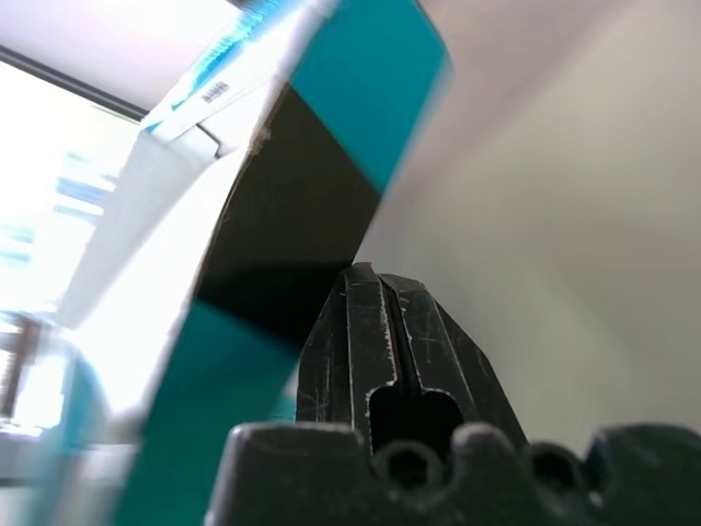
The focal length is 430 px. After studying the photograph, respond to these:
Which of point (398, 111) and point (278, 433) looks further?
point (398, 111)

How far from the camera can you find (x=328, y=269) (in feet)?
0.296

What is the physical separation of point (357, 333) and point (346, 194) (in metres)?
0.035

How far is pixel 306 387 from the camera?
0.064 meters

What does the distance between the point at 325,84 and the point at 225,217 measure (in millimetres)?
31

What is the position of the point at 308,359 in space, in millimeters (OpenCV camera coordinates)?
(-6, 15, 68)

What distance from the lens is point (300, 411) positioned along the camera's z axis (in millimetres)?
61

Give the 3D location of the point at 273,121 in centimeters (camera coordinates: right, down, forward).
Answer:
(-1.4, -2.6, 7.8)

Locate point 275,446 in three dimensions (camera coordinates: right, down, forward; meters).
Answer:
(-0.008, 0.020, 0.047)

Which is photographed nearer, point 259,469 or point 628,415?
point 259,469

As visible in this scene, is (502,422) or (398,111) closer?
(502,422)

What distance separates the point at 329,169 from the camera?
8.6cm

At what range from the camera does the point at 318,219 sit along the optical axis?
87 millimetres

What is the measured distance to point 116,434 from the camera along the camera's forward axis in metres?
0.081

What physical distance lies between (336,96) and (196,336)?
5.2cm

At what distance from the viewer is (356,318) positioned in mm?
68

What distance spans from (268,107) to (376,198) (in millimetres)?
32

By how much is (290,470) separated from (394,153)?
7.1 cm

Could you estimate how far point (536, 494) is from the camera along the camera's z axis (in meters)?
0.047

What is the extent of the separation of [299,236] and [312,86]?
0.028 meters

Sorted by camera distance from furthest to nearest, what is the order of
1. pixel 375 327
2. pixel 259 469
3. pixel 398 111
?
1. pixel 398 111
2. pixel 375 327
3. pixel 259 469

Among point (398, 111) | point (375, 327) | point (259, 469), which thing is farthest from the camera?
point (398, 111)

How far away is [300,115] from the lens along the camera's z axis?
0.080 metres
